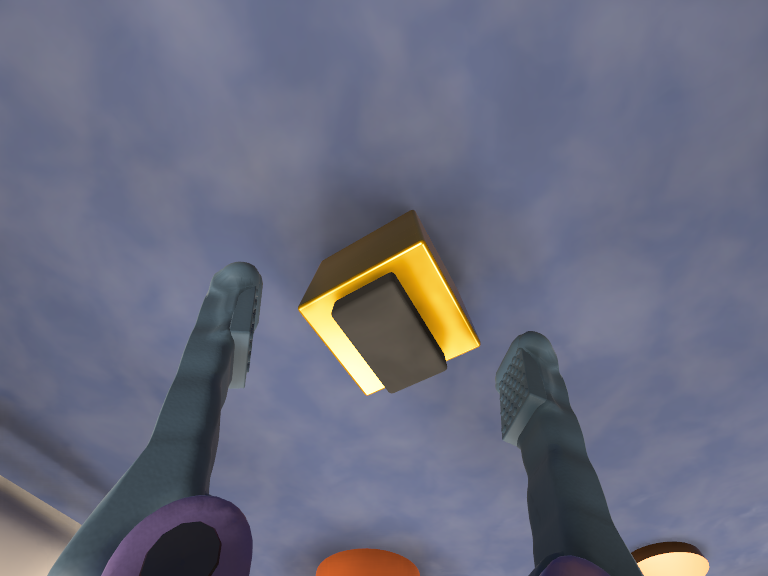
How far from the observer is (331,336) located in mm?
150

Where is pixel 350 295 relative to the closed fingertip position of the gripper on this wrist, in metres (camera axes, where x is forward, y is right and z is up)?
(0.001, -0.015, 0.013)

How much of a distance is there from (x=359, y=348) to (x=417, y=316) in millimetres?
28

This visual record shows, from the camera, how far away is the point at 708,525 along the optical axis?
1.011 ft

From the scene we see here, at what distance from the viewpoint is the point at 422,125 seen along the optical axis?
6.52 inches

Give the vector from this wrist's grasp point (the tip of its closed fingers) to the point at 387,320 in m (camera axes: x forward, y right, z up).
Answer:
(-0.003, 0.000, 0.003)

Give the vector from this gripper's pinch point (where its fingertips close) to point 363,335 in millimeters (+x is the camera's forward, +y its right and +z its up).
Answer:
(0, -10, -4)

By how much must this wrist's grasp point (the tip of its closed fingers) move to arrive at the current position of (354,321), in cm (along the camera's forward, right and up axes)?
(-0.3, -1.3, 0.2)

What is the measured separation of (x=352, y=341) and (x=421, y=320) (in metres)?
0.030

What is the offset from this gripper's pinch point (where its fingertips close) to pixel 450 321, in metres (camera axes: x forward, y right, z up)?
(0.011, 0.028, 0.001)

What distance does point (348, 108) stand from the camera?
6.41 inches

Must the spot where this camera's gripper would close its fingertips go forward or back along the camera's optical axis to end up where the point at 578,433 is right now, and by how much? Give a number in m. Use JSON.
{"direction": "back", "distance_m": 0.043}

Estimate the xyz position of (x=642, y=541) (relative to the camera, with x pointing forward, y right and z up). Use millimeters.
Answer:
(321, 255, -250)

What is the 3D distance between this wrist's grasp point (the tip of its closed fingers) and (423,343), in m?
0.017

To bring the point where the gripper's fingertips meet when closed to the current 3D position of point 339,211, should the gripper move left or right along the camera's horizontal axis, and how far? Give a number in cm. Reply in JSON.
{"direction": "left", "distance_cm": 2.7}

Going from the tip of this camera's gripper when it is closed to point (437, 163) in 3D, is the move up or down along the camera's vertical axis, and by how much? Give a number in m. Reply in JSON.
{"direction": "up", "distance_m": 0.082}

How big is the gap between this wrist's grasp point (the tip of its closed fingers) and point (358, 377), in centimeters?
4.0

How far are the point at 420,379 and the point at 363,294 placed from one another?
0.157ft

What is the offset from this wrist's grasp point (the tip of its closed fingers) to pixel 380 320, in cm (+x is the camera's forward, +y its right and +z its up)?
(-0.3, -0.3, 0.3)

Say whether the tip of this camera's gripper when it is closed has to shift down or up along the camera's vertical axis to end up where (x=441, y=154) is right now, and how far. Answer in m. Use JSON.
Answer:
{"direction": "up", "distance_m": 0.086}
